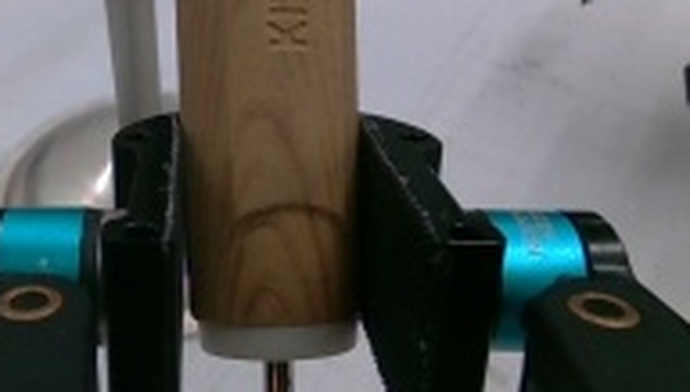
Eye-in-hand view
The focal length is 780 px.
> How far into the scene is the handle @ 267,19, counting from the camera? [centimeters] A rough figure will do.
Around 8 cm
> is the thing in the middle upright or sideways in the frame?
It's upright in the frame.
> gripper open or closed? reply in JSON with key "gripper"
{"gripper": "closed"}
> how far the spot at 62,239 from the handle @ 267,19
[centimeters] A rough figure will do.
Around 3 cm
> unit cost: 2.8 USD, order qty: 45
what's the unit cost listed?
The unit cost is 2.8 USD.
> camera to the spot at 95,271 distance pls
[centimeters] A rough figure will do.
Around 7 cm
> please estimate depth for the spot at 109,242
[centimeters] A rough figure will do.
Around 7 cm
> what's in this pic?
A wooden handle with a white collar and a thin metal rod sits between two black gripper jaws with teal parts, with a shiny rounded metal object behind on a pale surface.
